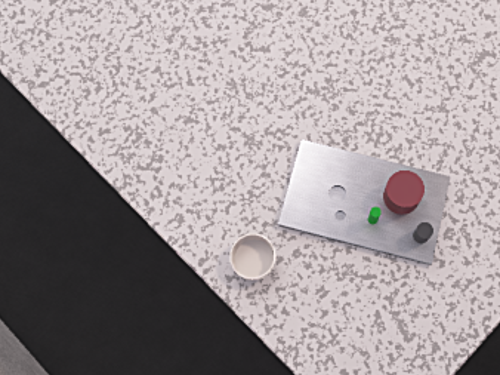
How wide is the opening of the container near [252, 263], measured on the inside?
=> 4 centimeters.
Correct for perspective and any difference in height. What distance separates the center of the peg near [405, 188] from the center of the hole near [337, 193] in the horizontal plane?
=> 7 centimeters.
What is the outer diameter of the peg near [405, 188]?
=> 4 centimeters.
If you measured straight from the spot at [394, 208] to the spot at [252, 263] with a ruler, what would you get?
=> 16 centimeters.
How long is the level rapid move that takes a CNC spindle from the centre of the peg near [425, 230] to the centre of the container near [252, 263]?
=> 18 centimeters.
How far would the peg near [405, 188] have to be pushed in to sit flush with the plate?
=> 3 centimeters.
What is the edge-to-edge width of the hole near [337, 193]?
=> 2 centimeters.
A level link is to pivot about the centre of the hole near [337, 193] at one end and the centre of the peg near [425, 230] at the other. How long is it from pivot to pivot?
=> 10 centimeters.
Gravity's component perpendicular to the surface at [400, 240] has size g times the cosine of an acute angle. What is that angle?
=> 0 degrees.
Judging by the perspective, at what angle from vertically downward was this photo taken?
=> 16 degrees.
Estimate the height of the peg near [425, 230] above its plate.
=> 3 centimeters.
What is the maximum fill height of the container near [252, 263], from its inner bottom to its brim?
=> 2 centimeters.
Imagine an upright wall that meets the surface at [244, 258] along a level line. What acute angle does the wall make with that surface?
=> 89 degrees.
